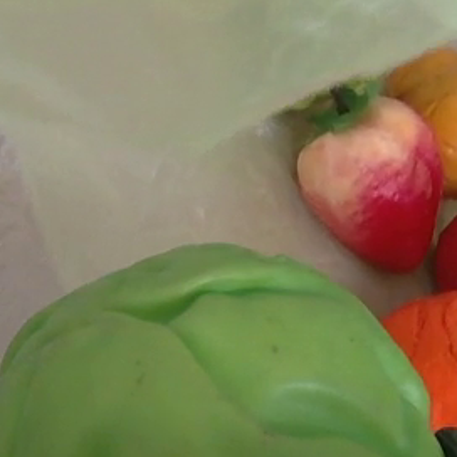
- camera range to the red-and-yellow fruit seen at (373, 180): 25.0 cm
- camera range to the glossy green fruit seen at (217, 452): 6.6 cm
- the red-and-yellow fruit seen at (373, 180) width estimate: 5.3 cm
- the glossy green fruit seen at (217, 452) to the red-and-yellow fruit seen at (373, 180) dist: 20.0 cm
